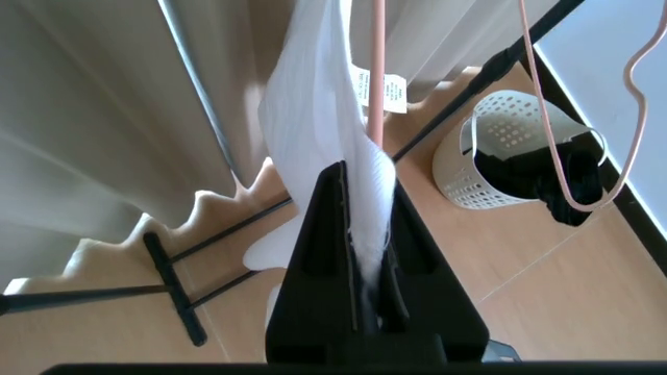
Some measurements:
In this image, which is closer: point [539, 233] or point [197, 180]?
point [197, 180]
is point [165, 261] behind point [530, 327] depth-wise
no
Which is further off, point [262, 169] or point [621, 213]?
point [621, 213]
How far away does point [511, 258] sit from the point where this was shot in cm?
129
